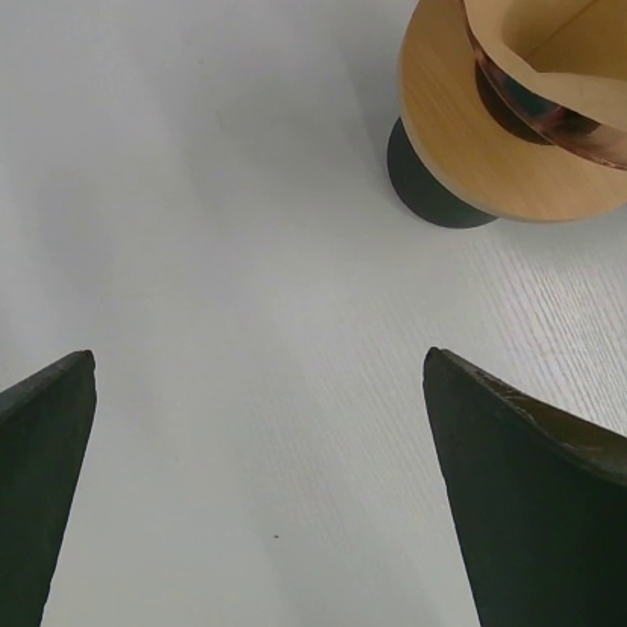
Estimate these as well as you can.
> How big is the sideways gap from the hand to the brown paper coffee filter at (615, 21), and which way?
Right: 12.7 cm.
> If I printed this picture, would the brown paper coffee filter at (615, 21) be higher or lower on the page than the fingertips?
Higher.
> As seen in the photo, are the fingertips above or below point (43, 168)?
Below.
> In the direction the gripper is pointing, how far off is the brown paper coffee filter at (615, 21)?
12.6 cm.
